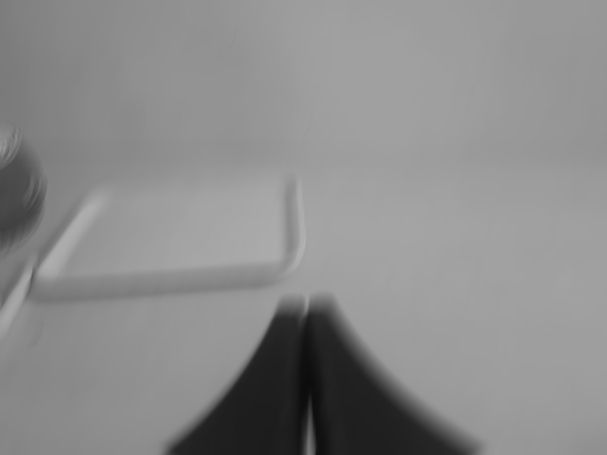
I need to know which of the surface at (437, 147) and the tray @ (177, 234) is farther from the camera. the surface at (437, 147)
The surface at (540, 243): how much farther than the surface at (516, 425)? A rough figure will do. 172 mm
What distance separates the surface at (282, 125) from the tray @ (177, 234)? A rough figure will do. 245 mm
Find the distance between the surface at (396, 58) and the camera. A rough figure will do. 625 mm
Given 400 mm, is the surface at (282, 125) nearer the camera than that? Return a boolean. false
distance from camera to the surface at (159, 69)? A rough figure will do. 686 mm
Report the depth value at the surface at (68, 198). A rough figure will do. 645 mm
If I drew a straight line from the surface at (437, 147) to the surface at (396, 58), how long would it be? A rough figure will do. 137 mm
